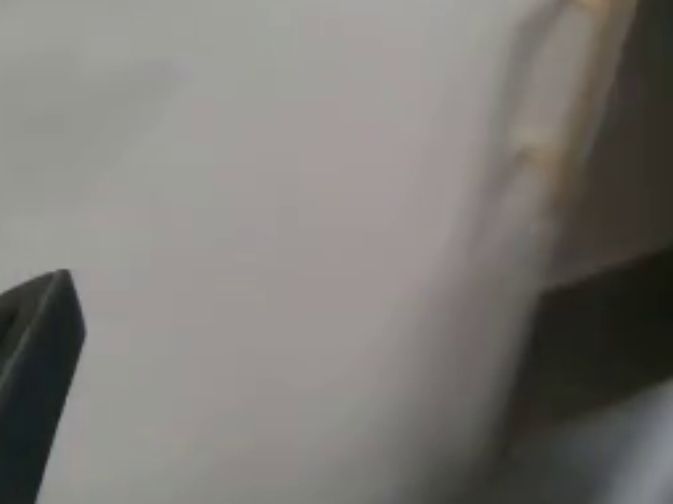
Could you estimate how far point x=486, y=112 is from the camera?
38.3cm.
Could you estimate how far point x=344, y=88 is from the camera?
33.0cm.
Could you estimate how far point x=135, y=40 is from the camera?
27.2cm.
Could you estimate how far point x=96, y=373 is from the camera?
38.5cm.
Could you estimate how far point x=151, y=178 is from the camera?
31.6cm.
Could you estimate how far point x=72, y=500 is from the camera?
46.0cm.
